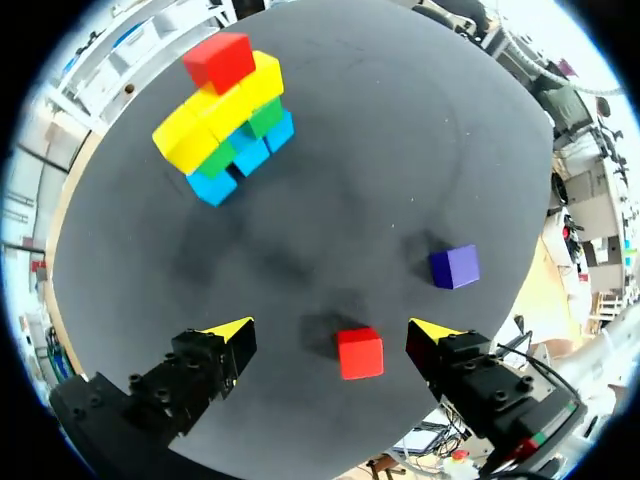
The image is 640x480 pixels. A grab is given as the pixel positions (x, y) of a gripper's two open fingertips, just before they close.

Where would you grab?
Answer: [[441, 232], [448, 302]]

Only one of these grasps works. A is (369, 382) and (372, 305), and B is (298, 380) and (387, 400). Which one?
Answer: A

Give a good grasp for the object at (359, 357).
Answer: [[323, 352], [388, 344]]

